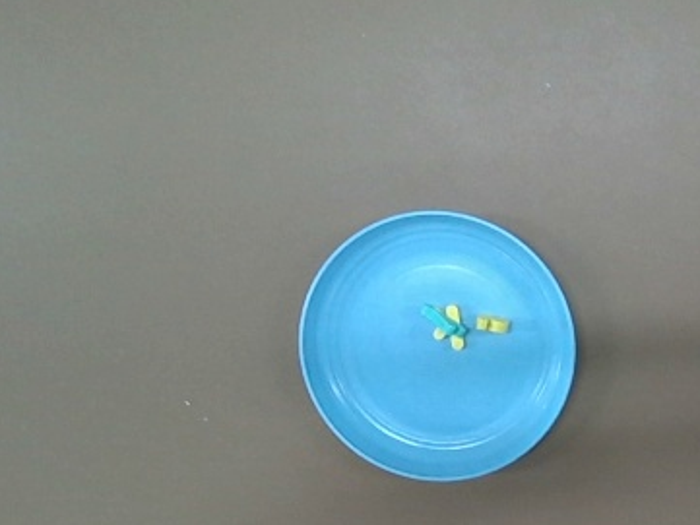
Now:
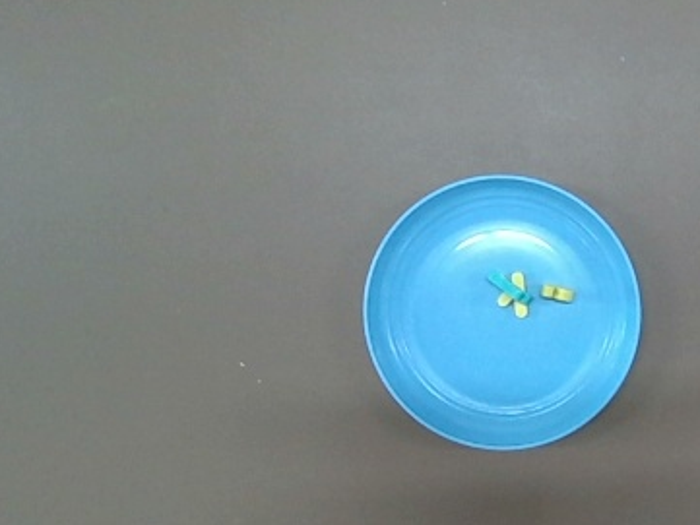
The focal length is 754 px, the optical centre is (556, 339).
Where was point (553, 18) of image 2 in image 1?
[475, 45]
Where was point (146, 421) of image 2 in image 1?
[98, 460]
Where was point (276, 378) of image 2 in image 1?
[221, 415]
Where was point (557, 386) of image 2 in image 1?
[497, 415]
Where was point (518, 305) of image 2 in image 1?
[454, 337]
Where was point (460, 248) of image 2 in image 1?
[395, 282]
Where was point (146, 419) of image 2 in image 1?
[98, 458]
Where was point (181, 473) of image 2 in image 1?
[135, 509]
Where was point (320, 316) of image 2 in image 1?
[261, 353]
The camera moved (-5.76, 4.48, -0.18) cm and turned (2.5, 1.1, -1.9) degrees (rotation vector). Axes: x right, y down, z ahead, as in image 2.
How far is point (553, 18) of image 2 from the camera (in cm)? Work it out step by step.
Match in image 1: (475, 45)
Lens distortion: small
Without the rotation = (475, 45) rotated by (-2.5, -1.1, 1.9) degrees = (471, 79)
Parallax in x = 471 − 553 = -82 px
Pixels from centre = 471 − 556 = -85 px
Depth = (focal length × move right − pixels from centre × move ahead) / parallax = (754 × (-5.76) − (-85) × (-0.18)) / (-82) = (-4343.04 − 15.3) / (-82) = -4358.34 / (-82) = 53.2 cm
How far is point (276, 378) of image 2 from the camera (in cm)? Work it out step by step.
Match in image 1: (221, 415)
Lens distortion: small
Without the rotation = (221, 415) rotated by (-2.5, -1.1, 1.9) degrees = (199, 438)
Parallax in x = 199 − 276 = -77 px
Pixels from centre = 199 − 556 = -357 px
Depth = (focal length × move right − pixels from centre × move ahead) / parallax = (754 × (-5.76) − (-357) × (-0.18)) / (-77) = (-4343.04 − 64.26) / (-77) = -4407.3 / (-77) = 57.2 cm
